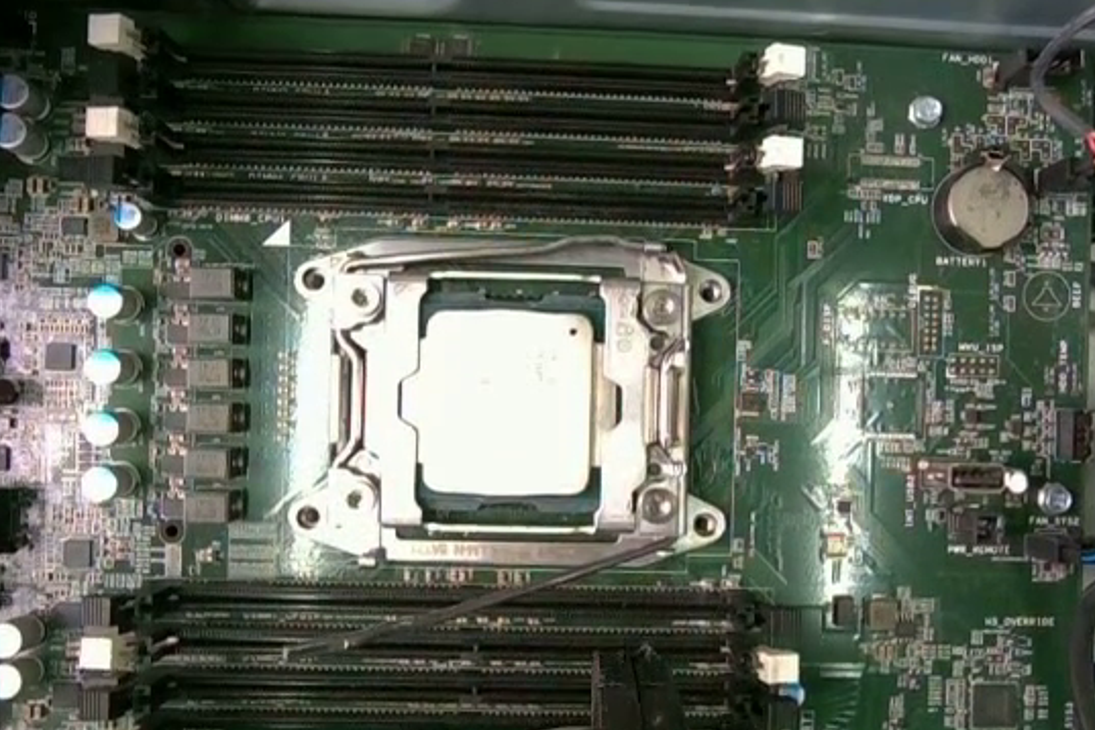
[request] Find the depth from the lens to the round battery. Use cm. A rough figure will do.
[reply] 19
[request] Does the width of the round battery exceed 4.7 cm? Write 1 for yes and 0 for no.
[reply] 0
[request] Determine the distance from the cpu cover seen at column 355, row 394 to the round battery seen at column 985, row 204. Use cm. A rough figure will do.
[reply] 16
